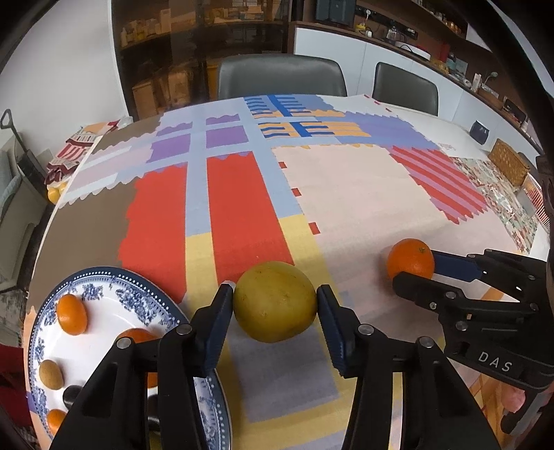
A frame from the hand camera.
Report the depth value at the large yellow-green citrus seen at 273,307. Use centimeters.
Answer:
10.1 centimeters
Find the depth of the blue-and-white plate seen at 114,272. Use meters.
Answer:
0.139 meters
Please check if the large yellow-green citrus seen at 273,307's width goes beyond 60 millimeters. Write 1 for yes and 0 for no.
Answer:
0
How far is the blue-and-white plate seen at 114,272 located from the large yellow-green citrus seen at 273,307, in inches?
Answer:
5.4 inches
